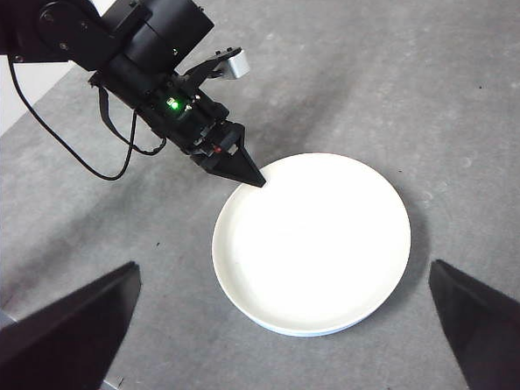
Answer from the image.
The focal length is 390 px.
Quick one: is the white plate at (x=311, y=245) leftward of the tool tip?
No
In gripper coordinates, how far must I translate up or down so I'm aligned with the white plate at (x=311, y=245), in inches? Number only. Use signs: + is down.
6.1
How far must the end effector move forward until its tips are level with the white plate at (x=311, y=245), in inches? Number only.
10.8
